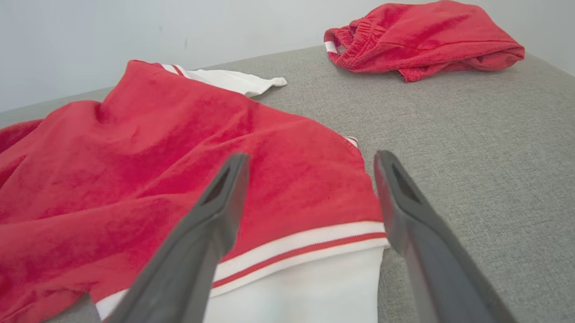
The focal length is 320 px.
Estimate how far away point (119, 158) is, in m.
0.224
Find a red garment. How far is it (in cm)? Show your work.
Location: (422, 40)
Endpoints: (326, 47), (510, 36)
Apparent size = sqrt((510 - 326)^2 + (47 - 36)^2) = 184 px
Actual size: about 20.2 cm
Distance from the camera = focal length * actual size / apparent size = 320 * 20.2 / 184 = 35.1 cm
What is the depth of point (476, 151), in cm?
23.6
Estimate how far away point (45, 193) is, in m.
0.223
